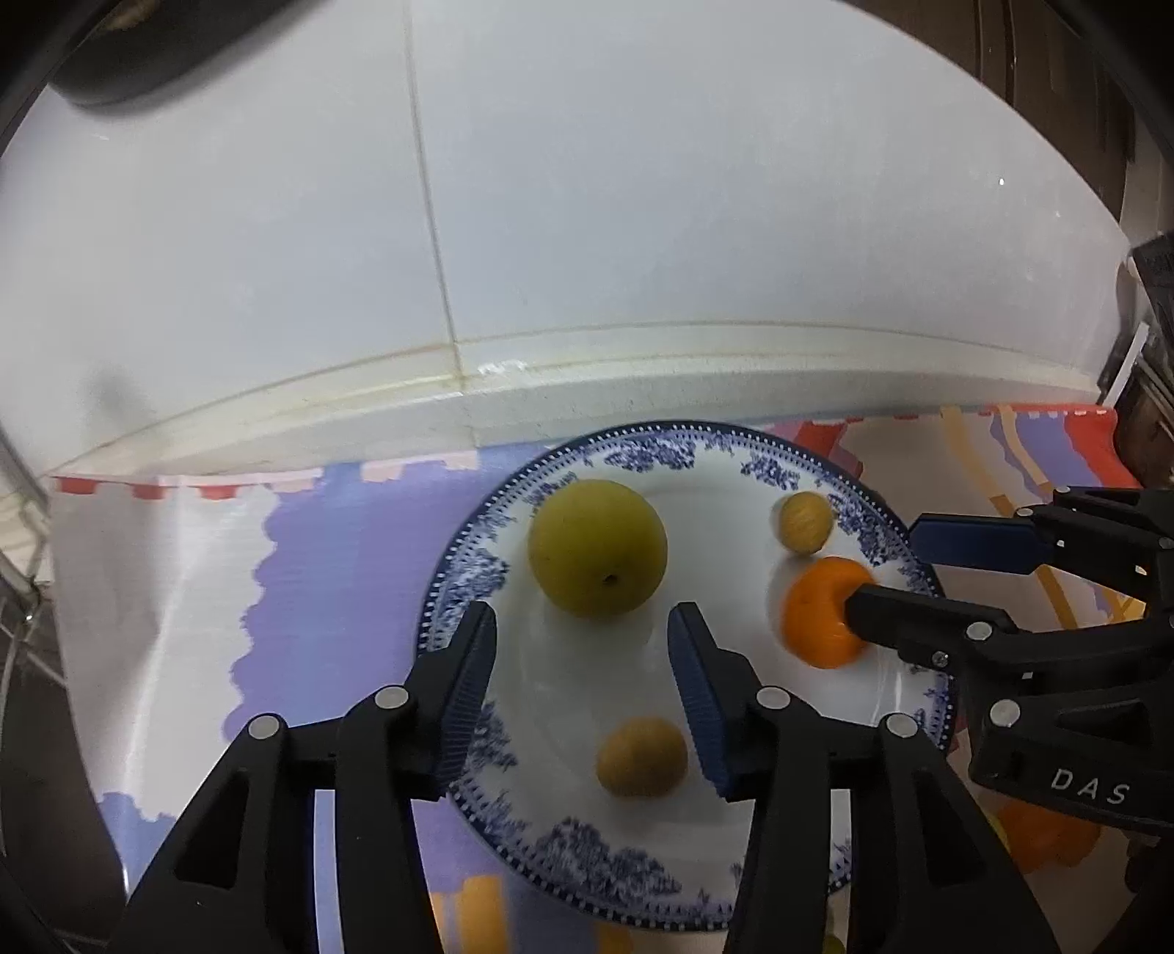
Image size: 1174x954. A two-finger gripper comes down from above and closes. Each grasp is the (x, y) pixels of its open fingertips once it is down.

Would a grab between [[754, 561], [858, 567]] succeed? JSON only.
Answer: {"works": false, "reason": "slips"}

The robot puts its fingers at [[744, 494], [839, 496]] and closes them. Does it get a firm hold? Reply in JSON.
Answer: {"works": false, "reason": "slips"}

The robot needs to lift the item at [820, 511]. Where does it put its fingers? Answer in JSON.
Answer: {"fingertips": [[758, 529], [842, 531]]}

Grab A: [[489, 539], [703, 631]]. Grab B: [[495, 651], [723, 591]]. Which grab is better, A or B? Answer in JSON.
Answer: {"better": "A", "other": "slips"}

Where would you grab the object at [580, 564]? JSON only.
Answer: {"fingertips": [[506, 570], [693, 569]]}

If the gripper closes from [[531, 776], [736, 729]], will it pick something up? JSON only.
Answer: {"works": true}

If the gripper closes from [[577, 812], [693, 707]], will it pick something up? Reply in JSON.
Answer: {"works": true}

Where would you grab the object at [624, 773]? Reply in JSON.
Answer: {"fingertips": [[572, 810], [699, 710]]}

